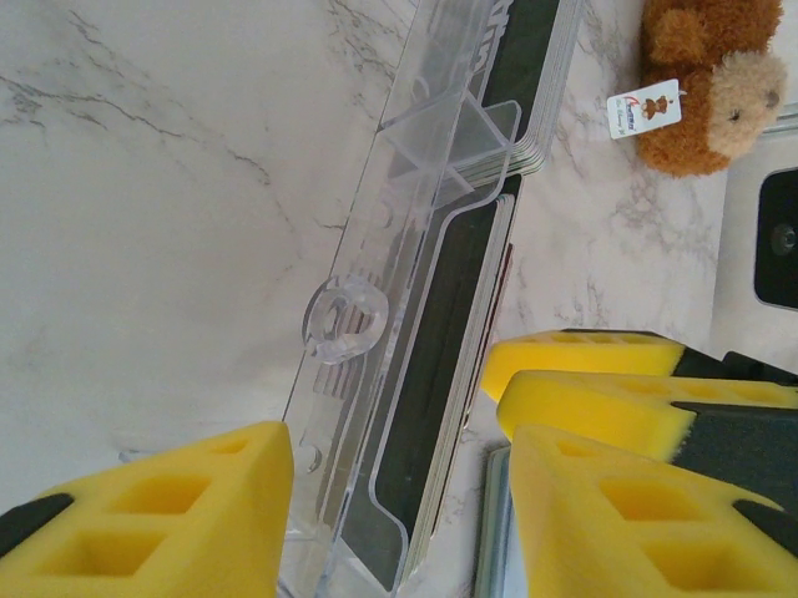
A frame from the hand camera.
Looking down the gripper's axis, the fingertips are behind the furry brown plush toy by 35.2 centimeters.
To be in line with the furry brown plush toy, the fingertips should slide 22.9 centimeters to the right.
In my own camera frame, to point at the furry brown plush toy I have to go up.
